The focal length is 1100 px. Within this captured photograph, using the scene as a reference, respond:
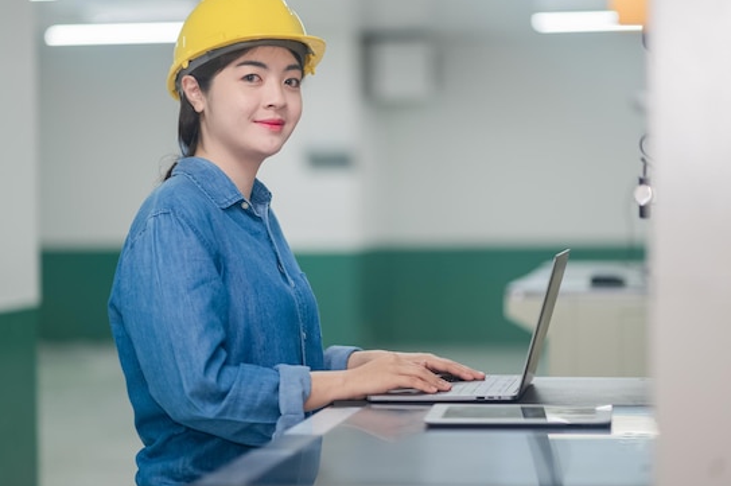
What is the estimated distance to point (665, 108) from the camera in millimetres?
913

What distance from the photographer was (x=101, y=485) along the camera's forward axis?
16.1 feet

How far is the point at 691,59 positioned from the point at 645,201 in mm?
1117

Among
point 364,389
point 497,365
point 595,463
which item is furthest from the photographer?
point 497,365

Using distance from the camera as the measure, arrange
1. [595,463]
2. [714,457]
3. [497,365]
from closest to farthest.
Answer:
[714,457], [595,463], [497,365]

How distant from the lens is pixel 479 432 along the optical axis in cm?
152

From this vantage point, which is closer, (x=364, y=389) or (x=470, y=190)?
(x=364, y=389)

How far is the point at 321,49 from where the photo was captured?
2166mm

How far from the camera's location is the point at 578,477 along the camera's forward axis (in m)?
1.23

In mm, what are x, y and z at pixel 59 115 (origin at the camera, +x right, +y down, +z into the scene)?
(-3032, -1269, 10875)

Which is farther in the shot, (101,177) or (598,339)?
(101,177)

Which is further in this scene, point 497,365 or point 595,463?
point 497,365

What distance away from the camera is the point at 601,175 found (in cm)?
1043

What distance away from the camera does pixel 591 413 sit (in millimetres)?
1628

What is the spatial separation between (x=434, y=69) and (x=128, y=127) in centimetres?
304

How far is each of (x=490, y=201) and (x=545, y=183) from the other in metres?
0.56

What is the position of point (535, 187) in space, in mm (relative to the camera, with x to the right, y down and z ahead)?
(1634, -532, 10554)

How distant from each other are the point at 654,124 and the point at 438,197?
9857mm

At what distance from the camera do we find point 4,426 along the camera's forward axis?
4135mm

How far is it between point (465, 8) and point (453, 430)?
7.55 meters

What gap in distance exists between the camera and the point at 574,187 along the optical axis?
34.4ft

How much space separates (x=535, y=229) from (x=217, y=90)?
29.1 feet

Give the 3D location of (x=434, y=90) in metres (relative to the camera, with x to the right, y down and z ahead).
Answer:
(0.66, -1.47, 10.57)
